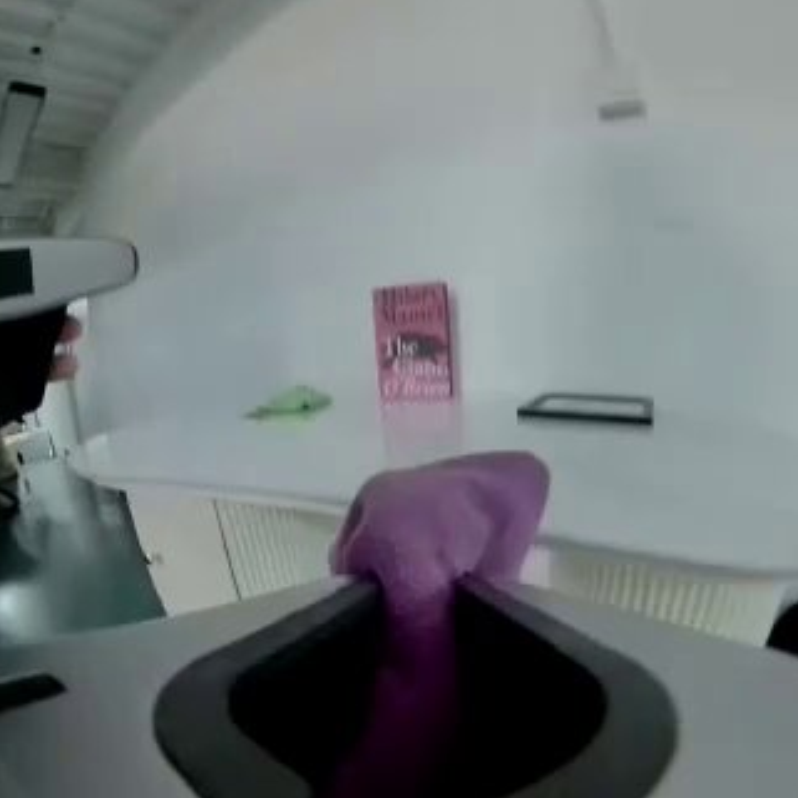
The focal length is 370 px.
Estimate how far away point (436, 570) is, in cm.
10.2
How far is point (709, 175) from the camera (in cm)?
50.3
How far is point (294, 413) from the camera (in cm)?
71.7
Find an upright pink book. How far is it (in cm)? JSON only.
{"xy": [418, 344], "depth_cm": 76.3}
